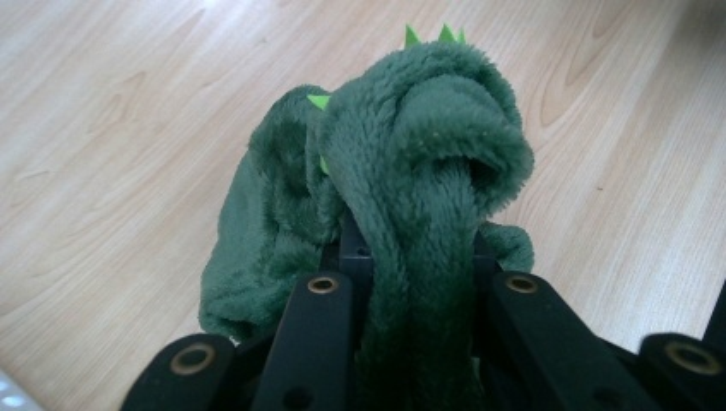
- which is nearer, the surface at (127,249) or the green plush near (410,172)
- the green plush near (410,172)
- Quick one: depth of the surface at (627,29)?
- 10.7 inches
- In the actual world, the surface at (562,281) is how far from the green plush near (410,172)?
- 7.5 inches
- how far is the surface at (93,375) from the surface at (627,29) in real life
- 16.8 inches
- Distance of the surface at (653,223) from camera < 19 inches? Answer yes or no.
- yes
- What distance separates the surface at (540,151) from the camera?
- 9.7 inches
